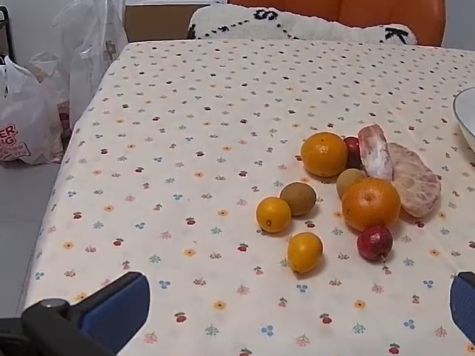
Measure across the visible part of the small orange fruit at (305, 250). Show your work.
Physical size ≈ 2.8 cm
Opposite edges: (305, 232), (305, 274)
Apparent size = 274 − 232 = 42 px
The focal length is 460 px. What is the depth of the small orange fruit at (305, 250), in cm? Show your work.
Distance = focal length × physical size / apparent size = 460 × 2.8 / 42 = 30.7 cm
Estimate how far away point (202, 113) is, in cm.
47.0
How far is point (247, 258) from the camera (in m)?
0.312
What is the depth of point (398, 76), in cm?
61.6
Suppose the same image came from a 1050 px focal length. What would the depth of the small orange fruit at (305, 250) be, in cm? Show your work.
Distance = focal length × physical size / apparent size = 1050 × 2.8 / 42 = 70.0 cm
